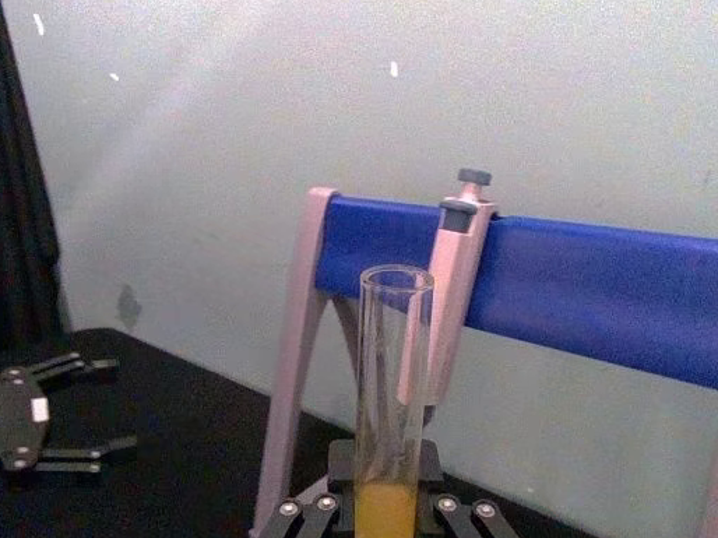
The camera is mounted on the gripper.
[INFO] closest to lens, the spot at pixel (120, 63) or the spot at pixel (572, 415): spot at pixel (572, 415)
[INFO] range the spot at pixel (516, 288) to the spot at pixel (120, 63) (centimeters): 62.1
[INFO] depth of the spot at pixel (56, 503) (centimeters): 46.7
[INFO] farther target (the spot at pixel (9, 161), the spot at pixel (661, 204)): spot at pixel (9, 161)
